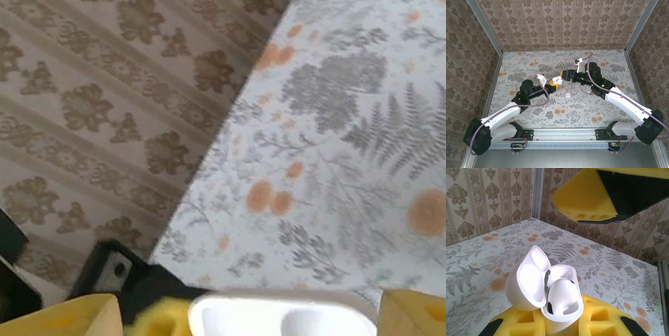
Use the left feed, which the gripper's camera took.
**hmm, the case located at (306, 331)... left of my hand or right?**
Confirmed: right.

**How far in front of the end effector tip, along its axis, is the case located at (306, 331)?**
0.033 m or so.

**The case located at (306, 331) - up or down from the tool axis in the wrist image?**
Down, as the camera sees it.

